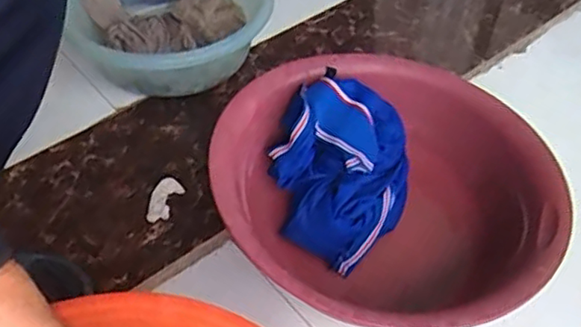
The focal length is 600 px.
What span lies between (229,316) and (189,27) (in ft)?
1.757

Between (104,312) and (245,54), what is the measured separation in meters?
0.476

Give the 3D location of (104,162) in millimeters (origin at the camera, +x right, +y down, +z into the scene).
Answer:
(-244, -1, 787)

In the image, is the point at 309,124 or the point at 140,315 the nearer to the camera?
the point at 140,315

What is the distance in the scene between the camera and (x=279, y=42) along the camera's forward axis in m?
0.959

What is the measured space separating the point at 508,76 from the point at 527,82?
0.029 meters

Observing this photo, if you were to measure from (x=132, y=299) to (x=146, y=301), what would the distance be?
1.3cm

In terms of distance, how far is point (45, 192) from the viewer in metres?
0.748

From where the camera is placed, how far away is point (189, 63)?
0.806 meters

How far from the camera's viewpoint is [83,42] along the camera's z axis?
79.7 cm

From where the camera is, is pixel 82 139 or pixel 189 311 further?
pixel 82 139

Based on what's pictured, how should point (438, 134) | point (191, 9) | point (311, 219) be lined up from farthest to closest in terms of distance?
1. point (191, 9)
2. point (438, 134)
3. point (311, 219)

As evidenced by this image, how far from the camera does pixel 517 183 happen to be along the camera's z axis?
0.725m

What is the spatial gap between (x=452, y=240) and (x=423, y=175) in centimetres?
9.8

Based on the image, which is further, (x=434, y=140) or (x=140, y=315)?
(x=434, y=140)

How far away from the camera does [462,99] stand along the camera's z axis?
0.738 m

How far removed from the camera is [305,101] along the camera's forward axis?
0.693 metres

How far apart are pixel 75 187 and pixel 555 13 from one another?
85.0 cm

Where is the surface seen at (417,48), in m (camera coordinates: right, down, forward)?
(0.201, -0.182, 0.952)

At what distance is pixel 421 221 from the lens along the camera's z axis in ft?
2.826

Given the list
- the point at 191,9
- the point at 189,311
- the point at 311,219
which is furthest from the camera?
the point at 191,9

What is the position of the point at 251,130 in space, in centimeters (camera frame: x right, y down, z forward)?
(-4.4, -3.8, 67.7)

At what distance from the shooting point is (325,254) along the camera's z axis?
2.271ft
